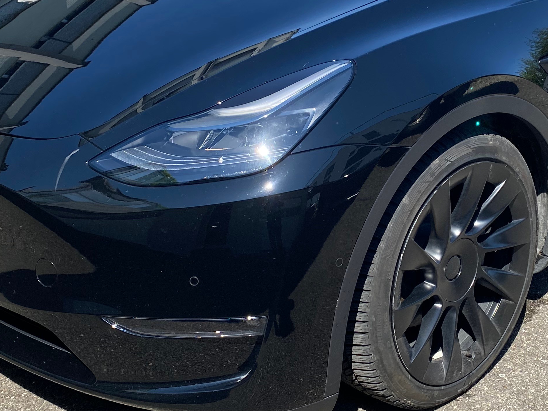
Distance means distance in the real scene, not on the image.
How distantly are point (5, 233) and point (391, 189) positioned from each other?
35.1 inches

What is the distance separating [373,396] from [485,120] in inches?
30.6

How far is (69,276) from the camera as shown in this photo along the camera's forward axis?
2097mm

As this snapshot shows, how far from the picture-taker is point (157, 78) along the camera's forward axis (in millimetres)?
2182

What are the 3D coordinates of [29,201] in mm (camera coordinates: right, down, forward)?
(-538, -12, 2080)

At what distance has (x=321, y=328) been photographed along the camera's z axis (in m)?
2.10

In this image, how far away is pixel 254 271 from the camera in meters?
2.00

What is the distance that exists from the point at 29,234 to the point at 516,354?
59.3 inches

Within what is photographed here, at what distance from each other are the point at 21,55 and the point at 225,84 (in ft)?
2.27

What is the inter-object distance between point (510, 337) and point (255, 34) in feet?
4.25

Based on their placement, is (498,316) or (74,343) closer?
(74,343)

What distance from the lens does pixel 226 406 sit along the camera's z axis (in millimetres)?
2130

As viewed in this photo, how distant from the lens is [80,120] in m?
2.14

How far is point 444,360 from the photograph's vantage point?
7.98 ft

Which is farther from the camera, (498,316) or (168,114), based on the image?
(498,316)

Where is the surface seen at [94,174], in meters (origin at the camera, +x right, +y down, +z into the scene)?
(-0.39, -0.07, 2.04)

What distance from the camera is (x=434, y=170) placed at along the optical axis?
2209 millimetres

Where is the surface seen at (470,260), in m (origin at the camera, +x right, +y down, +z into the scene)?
(0.53, 0.15, 2.41)

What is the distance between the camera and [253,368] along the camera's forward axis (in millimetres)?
2092

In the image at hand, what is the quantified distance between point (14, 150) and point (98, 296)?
39cm

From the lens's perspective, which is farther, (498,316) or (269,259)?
(498,316)
